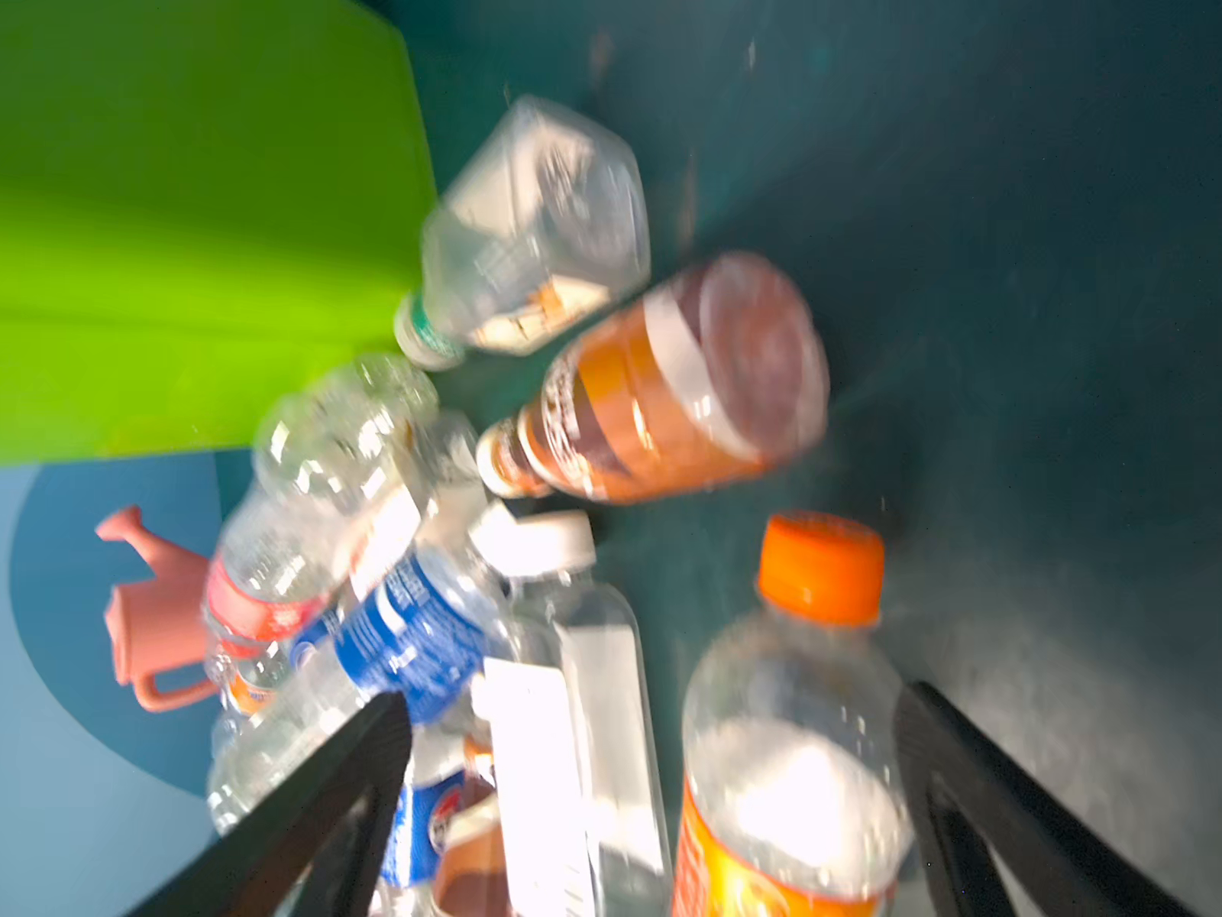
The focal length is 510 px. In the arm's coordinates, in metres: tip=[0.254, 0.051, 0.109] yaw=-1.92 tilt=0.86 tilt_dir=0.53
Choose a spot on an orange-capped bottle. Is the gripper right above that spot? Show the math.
Orange-capped bottle: pixel (794, 715)
Going straight down, the gripper lands at: (749, 642)
Offset right in the image: about 0.013 m
Offset up in the image: about -0.012 m
Image right, in the arm's axes = (cos(yaw), sin(yaw)) = (cos(-1.92), sin(-1.92)) = (-0.342, -0.940)
Image up, in the arm's axes = (-sin(yaw), cos(yaw)) = (0.940, -0.342)
Move = offset right * image right + offset up * image up = 0.013 * (-0.342, -0.940) + (-0.012) * (0.940, -0.342) = (-0.016, -0.008) m
Target = tip + move = (0.254, 0.051) + (-0.016, -0.008) = (0.238, 0.043) m
Distance to move = sqrt((-0.016)^2 + (-0.008)^2) = 0.018 m
Lined up (within 0.02 m)? 0.018 < 0.02, so yes
